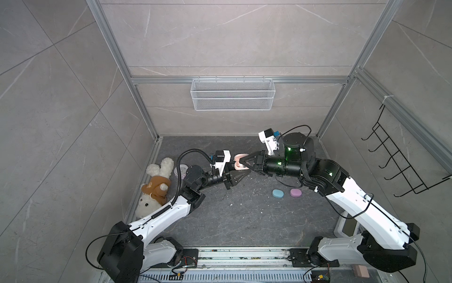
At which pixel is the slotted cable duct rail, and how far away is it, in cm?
(245, 265), 74.1 cm
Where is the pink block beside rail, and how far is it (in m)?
(359, 271), 0.701 m
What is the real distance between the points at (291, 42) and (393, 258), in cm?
86.3
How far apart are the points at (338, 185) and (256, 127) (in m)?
0.851
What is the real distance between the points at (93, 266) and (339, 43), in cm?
123.3
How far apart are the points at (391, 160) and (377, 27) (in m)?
0.589
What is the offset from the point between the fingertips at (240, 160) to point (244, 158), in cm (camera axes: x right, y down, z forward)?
1.1, -0.9, -1.7
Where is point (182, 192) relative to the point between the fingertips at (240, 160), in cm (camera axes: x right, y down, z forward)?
-20.2, 11.0, 1.6
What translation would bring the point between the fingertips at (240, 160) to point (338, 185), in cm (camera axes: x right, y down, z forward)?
21.7, 4.8, -18.1
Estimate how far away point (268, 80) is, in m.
0.922
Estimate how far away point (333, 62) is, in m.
0.885
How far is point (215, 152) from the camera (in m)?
0.577
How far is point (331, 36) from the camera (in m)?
0.796
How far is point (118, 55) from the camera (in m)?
0.825
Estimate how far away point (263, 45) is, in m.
0.811
